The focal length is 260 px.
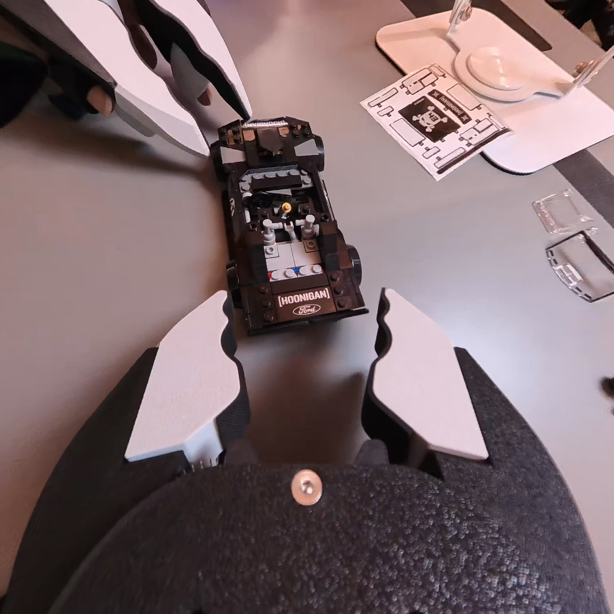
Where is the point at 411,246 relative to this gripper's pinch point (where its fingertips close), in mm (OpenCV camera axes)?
(77, -37, 45)

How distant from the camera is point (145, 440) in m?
0.061

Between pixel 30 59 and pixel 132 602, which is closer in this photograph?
pixel 132 602

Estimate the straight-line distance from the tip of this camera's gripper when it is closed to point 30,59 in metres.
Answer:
0.306

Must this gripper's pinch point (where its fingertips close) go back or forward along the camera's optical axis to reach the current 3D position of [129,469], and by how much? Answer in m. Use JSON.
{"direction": "back", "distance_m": 0.088}

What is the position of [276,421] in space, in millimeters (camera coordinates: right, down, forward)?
(-17, 63, 142)

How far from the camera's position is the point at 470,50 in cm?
27.0

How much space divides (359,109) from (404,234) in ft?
0.451

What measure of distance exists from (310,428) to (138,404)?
95 millimetres

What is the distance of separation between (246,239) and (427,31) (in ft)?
1.132

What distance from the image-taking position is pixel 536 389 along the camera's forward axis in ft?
0.523

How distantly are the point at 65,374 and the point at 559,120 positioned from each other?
447mm

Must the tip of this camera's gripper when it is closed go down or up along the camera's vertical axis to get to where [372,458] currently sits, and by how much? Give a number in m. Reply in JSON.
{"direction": "down", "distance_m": 0.042}

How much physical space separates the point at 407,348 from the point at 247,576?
0.231 feet

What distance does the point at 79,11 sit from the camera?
131 mm

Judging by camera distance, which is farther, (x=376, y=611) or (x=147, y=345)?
(x=147, y=345)

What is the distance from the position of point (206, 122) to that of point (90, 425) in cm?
24.0

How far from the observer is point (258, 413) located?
0.142m

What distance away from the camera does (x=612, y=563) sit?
5.15 inches

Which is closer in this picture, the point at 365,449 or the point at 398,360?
the point at 365,449

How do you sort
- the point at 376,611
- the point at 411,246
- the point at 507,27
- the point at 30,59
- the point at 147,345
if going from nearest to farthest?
the point at 376,611 → the point at 147,345 → the point at 411,246 → the point at 30,59 → the point at 507,27

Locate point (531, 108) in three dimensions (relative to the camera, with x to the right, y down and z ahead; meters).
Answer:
(0.219, -0.193, 0.251)

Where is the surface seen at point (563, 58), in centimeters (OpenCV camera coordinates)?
(29.4, -28.4, 29.4)

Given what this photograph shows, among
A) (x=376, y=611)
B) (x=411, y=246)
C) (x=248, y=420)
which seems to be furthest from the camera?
(x=411, y=246)

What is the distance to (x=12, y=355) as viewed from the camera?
0.142m

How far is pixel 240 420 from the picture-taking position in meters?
0.073

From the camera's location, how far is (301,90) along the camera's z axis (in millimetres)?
240
